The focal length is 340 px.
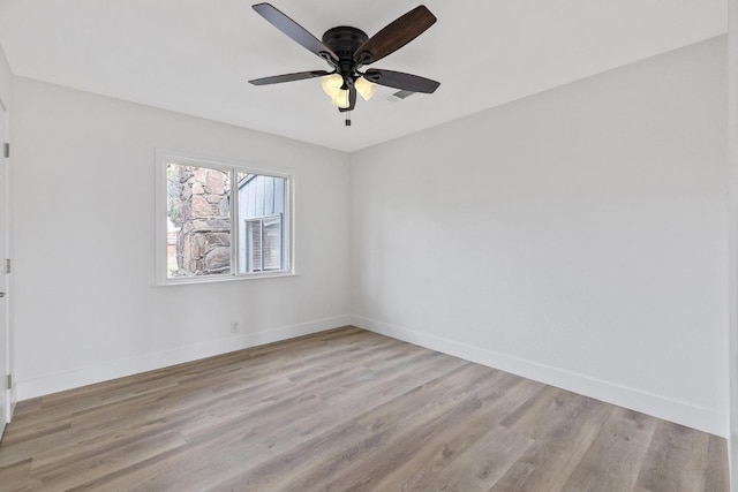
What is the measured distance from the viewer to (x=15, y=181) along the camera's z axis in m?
2.65

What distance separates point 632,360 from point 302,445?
2.47 meters

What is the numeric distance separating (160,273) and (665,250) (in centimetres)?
426

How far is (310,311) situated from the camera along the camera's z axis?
4551mm

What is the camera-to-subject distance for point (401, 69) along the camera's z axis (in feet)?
8.66

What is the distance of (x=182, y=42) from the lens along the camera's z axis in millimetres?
2234

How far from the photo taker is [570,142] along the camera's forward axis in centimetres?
285

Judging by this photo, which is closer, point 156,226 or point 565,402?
point 565,402

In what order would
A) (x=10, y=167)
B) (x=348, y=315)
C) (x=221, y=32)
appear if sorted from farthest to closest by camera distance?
(x=348, y=315) > (x=10, y=167) > (x=221, y=32)

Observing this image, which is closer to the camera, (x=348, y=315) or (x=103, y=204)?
(x=103, y=204)

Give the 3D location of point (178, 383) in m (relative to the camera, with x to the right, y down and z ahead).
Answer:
(-1.70, 1.22, 3.02)

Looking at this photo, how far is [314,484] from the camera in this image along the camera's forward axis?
5.89ft

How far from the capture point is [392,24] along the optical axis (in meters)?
1.66

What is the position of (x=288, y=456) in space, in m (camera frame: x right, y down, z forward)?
(-0.48, 1.26, 2.02)

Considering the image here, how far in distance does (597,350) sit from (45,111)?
4.88 m

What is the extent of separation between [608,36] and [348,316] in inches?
161

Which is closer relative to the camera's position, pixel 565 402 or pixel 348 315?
pixel 565 402

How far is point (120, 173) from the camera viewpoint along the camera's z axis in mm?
3123

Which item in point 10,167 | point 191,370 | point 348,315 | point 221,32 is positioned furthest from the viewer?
point 348,315

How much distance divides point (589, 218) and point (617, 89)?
99 centimetres

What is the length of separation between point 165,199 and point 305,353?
84.6 inches

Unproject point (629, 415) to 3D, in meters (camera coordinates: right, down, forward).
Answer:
(1.90, 1.24, 2.48)

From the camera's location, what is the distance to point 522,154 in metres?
3.15
